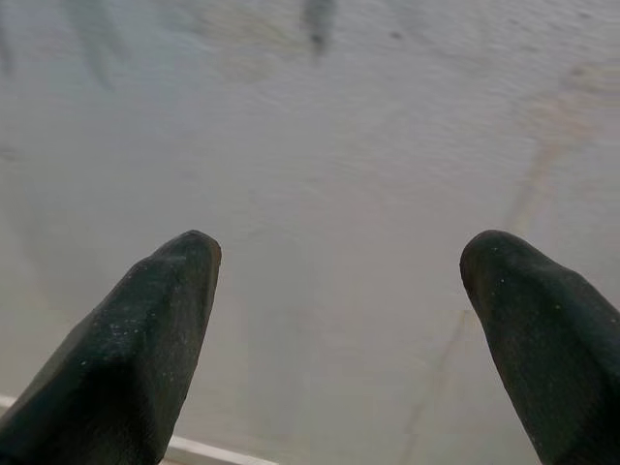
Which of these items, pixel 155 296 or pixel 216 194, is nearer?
pixel 155 296

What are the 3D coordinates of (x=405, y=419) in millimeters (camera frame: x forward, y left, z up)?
(503, -127, -255)

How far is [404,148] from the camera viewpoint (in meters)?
0.280

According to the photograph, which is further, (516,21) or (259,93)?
(259,93)

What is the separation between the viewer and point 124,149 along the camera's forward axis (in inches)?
13.05

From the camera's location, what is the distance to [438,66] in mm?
243

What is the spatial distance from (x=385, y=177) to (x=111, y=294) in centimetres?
25.1

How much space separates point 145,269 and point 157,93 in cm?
25.6

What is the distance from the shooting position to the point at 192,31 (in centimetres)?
26.0

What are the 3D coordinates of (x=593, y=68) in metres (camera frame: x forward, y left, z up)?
(0.226, -0.167, 0.091)

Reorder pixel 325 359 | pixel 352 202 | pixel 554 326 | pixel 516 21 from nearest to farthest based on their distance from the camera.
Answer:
pixel 554 326 < pixel 516 21 < pixel 352 202 < pixel 325 359

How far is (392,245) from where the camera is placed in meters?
0.335

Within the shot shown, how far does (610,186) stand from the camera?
26.4cm

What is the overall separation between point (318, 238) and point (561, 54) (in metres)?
0.215

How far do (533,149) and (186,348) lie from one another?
0.264 meters

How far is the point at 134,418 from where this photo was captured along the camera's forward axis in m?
0.061

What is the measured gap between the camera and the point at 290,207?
333 millimetres

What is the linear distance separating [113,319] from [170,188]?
0.993ft

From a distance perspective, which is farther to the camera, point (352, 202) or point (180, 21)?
point (352, 202)

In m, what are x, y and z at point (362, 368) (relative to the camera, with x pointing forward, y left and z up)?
(0.454, -0.064, -0.169)

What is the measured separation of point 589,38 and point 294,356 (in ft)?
1.324

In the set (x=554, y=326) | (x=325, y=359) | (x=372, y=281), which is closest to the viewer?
(x=554, y=326)

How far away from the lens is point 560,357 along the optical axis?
65 millimetres
